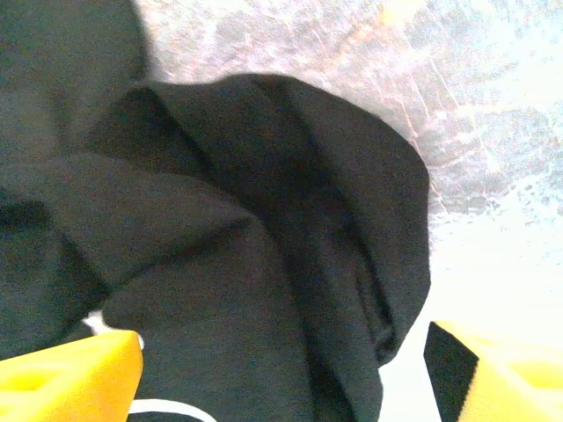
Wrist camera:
Forward gap along the tool axis between gripper tips and the spot at (263,245)? A rough figure will do. About 3 cm, forward only.
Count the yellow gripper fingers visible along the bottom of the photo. Two yellow fingers.
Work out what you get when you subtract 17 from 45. Subtracting 17 from 45 gives 28.
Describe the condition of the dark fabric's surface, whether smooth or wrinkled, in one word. Wrinkled
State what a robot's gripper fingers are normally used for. They are used for grasping and holding objects.
How do I reposition the tool tip sideways and up or down so it's aimed at the spot at (263,245)? A rough figure will do. Slide 1 cm to the left and 1 cm up.
